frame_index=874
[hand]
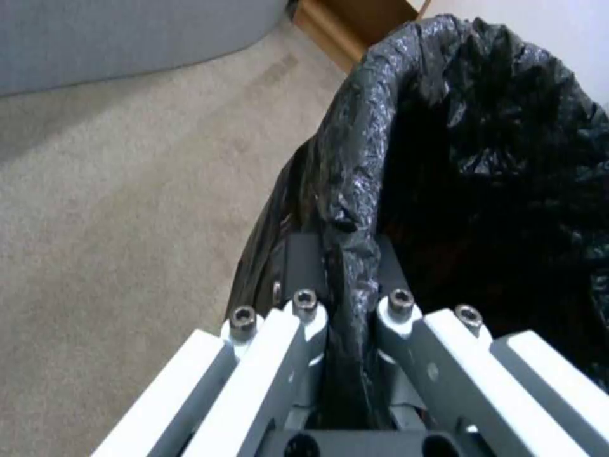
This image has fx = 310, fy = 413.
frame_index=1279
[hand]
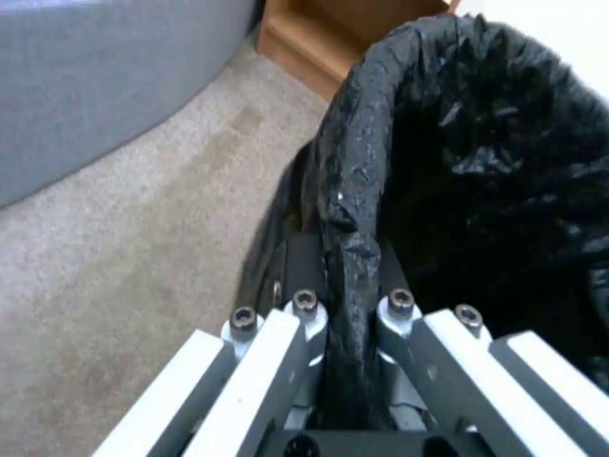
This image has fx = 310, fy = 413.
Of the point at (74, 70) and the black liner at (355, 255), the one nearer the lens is the black liner at (355, 255).
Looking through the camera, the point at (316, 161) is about 13.9 cm away.
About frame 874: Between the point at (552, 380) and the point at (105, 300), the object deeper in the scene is the point at (105, 300).
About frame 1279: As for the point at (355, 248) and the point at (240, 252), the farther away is the point at (240, 252).
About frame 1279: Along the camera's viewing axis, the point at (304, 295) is 9.8 cm out.
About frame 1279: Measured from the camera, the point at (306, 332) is 9.2 cm away.
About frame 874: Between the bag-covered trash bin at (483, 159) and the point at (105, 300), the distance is 43.5 cm.
